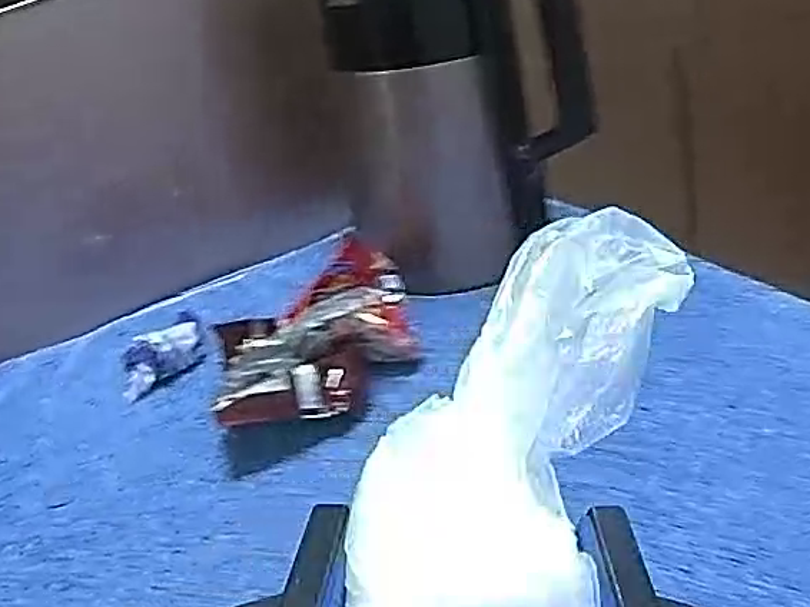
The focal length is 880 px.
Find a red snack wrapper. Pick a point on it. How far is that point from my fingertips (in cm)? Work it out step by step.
Where the fingertips would meet: at (472, 552), depth ≈ 12.9 cm
Red snack wrapper: at (311, 352), depth ≈ 49.9 cm
Ahead = object depth - fingertip depth = 49.9 - 12.9 = 37.0 cm
Right of the fingertips ≈ -8.9 cm
Down from the fingertips ≈ -1.2 cm
Straight-line distance = √(ahead² + right² + down²) = √(37.0² + (-8.9)² + (-1.2)²) = 38.1 cm
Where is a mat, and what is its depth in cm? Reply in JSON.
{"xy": [769, 460], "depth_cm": 39.5}
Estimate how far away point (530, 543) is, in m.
0.11
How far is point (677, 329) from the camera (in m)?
0.52
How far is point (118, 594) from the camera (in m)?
0.38
